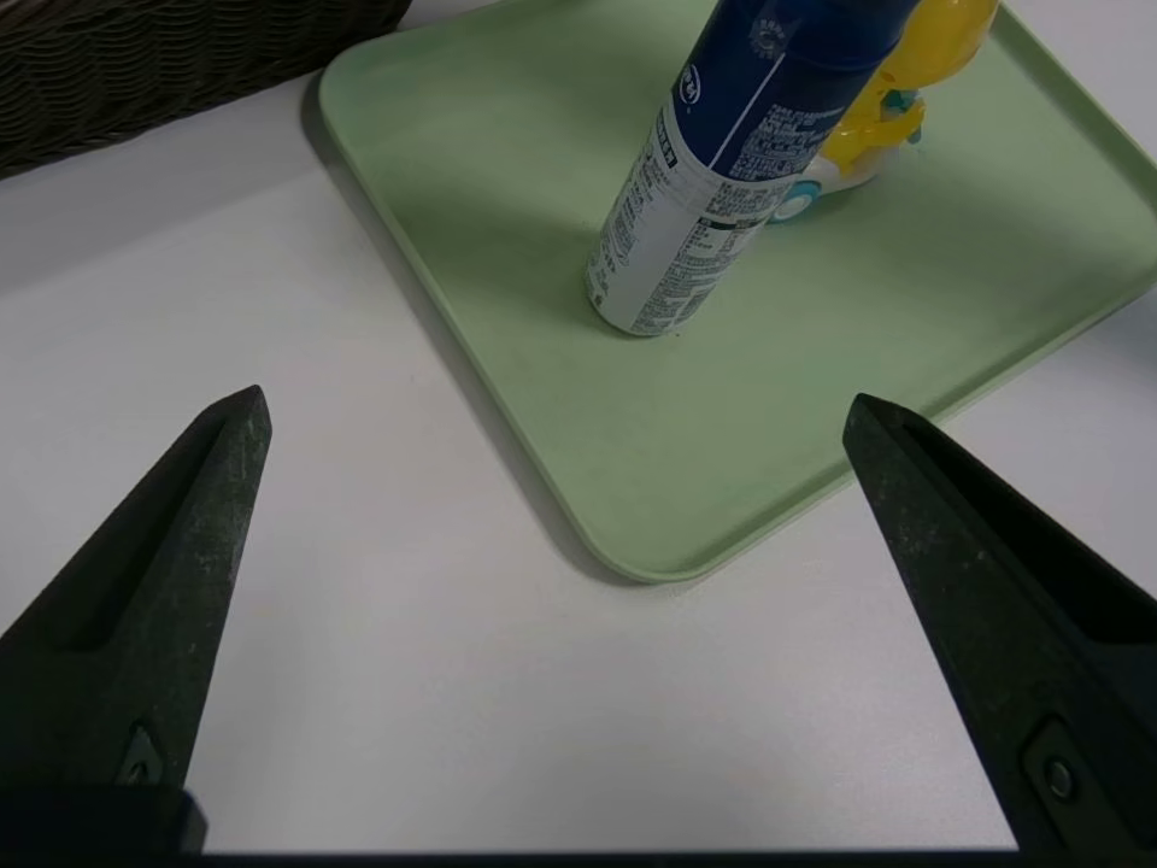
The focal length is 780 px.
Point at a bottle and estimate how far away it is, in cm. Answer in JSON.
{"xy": [787, 56], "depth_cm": 19.2}
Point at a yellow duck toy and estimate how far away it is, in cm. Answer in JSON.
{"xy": [862, 130], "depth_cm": 32.0}
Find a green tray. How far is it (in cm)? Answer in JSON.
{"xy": [899, 297], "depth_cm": 35.4}
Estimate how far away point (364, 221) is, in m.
0.325
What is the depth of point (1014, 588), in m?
0.082
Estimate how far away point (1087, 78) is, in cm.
43.8
